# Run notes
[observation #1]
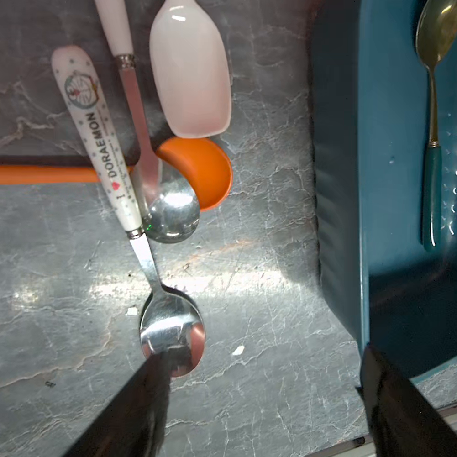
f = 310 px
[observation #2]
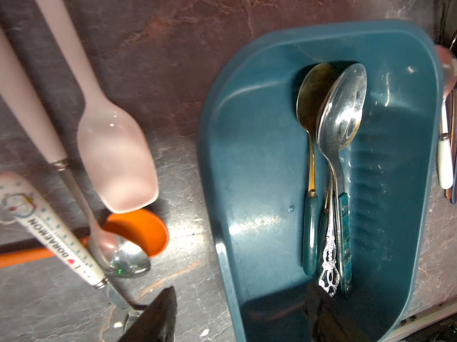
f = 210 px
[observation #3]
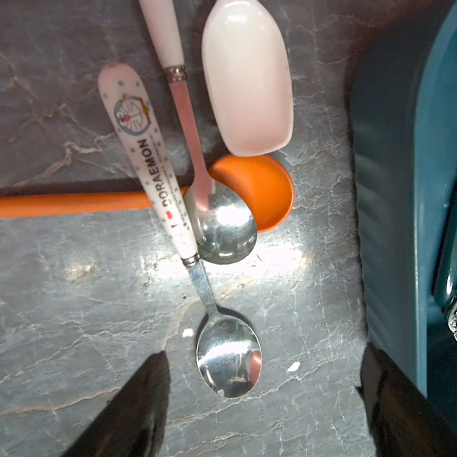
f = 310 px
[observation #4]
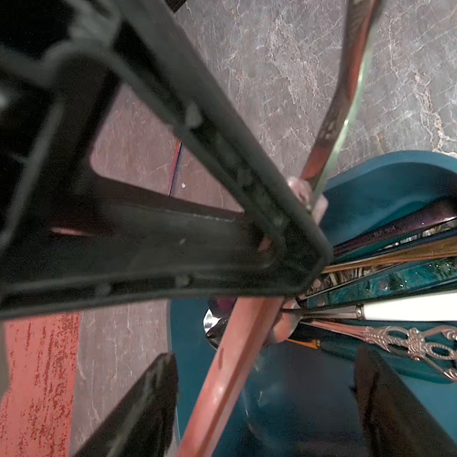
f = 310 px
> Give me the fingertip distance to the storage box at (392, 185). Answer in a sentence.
Distance is 128 millimetres.
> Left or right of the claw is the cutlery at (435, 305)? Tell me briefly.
Right for the cutlery at (435, 305).
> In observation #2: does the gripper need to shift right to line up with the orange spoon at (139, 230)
No.
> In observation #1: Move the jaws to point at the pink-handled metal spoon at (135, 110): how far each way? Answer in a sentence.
That's 65 millimetres left and 53 millimetres up.
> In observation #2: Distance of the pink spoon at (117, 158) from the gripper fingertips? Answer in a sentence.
I estimate 105 millimetres.
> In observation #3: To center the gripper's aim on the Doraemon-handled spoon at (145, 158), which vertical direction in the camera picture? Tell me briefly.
Up, as the camera sees it.
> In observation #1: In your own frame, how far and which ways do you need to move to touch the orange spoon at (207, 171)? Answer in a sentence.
33 millimetres left, 22 millimetres up and 93 millimetres forward to get there.
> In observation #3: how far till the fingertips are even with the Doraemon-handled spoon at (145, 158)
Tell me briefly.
51 millimetres.
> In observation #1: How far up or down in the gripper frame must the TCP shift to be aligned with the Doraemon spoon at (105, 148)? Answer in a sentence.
Move 42 millimetres up.
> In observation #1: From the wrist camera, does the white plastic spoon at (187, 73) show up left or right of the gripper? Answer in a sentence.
I'd say left.
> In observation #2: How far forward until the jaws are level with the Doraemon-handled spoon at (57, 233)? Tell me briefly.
About 31 millimetres along the axis.
